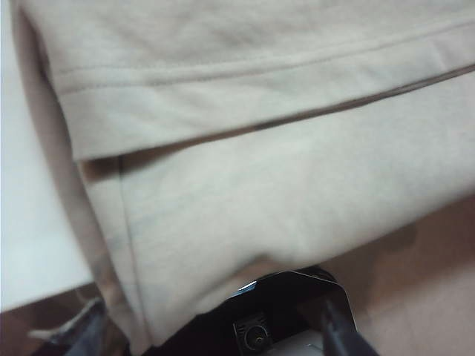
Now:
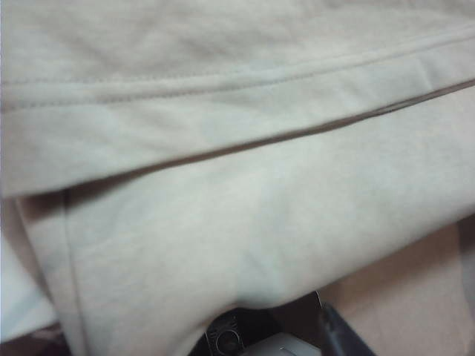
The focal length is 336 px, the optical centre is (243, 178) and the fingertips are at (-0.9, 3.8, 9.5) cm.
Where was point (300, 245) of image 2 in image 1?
[322, 211]
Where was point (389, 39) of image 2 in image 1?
[402, 25]
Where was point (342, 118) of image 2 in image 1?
[359, 98]
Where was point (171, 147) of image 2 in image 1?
[205, 123]
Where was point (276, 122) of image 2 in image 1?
[297, 102]
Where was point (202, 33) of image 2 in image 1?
[231, 25]
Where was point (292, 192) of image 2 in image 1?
[314, 165]
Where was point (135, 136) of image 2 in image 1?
[176, 113]
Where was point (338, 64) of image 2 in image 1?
[354, 48]
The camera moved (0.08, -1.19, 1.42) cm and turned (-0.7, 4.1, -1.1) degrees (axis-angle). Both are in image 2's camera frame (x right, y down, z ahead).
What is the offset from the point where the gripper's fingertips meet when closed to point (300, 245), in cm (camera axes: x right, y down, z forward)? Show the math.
Same point in image 1: (322, 211)
Lens distortion: small
Without the rotation = (322, 211) rotated by (0.7, -4.1, 1.1) degrees = (296, 208)
Disparity in y = 208 − 245 = -37 px
Pixels from centre = 208 − 178 = 30 px
Depth = (focal length × move down − pixels from centre × move ahead) ÷ disparity = (336 × (-1.19) − 30 × 1.42) ÷ (-37) = (-399.84 − 42.6) ÷ (-37) = -442.44 ÷ (-37) = 12.0 cm
Right of the camera = (x − centre x) × depth ÷ focal length = (300 − 243) × 12.0 ÷ 336 = 2.0 cm
Down from the camera = (y − centre y) × depth ÷ focal length = (245 − 178) × 12.0 ÷ 336 = 2.4 cm
Offset = (right, down, depth) − fingertips = (2.0, 2.4, 12.0) − (-0.9, 3.8, 9.5) = (2.9, -1.4, 2.5) cm
Between the fingers? no
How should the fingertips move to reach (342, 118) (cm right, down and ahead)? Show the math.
Same point in image 1: (359, 98)
Lens distortion: small
Without the rotation = (359, 98) rotated by (0.7, -4.1, 1.1) degrees = (334, 97)
Disparity in y = 97 − 118 = -21 px
Pixels from centre = 97 − 178 = -81 px
Depth = (focal length × move down − pixels from centre × move ahead) ÷ disparity = (336 × (-1.19) − (-81) × 1.42) ÷ (-21) = (-399.84 − (-115.02)) ÷ (-21) = -284.82 ÷ (-21) = 13.6 cm
Right of the camera = (x − centre x) × depth ÷ focal length = (342 − 243) × 13.6 ÷ 336 = 4.0 cm
Down from the camera = (y − centre y) × depth ÷ focal length = (118 − 178) × 13.6 ÷ 336 = -2.4 cm
Offset = (right, down, depth) − fingertips = (4.0, -2.4, 13.6) − (-0.9, 3.8, 9.5) = (4.9, -6.2, 4.1) cm
Between the fingers? no
